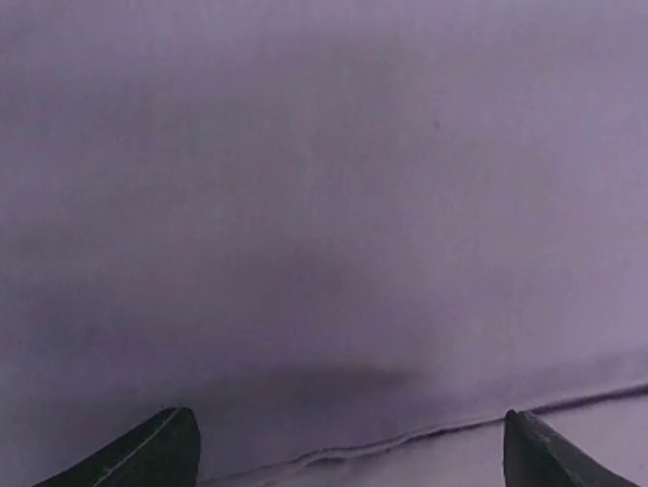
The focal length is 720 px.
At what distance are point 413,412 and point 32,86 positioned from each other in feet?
0.344

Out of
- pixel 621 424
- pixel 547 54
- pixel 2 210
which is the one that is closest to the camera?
pixel 2 210

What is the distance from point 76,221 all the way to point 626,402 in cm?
14.1

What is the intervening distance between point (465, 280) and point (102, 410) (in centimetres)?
8.4

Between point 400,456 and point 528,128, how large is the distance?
8.2 cm

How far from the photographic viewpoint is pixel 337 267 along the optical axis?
0.158 m

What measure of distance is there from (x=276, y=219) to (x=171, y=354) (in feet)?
0.118

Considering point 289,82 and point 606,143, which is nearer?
point 289,82

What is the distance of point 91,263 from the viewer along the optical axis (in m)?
0.146

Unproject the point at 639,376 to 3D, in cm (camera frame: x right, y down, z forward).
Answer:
(8.4, 3.5, 18.4)

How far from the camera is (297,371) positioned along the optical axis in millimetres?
159

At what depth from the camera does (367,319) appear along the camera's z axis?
0.161 m

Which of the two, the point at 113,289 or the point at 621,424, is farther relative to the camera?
the point at 621,424

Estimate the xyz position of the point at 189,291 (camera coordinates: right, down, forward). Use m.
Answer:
(-0.027, 0.010, 0.151)

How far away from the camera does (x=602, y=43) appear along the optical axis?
0.536 ft

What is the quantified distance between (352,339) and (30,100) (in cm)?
7.9

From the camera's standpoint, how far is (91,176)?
143 millimetres

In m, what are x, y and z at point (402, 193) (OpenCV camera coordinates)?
(0.017, -0.011, 0.158)

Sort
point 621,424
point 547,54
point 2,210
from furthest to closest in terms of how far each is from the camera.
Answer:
point 621,424 → point 547,54 → point 2,210

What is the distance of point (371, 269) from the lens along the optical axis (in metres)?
0.160

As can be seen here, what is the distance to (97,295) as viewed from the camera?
0.148 m

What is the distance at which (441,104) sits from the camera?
156 millimetres

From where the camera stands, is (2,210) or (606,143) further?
(606,143)
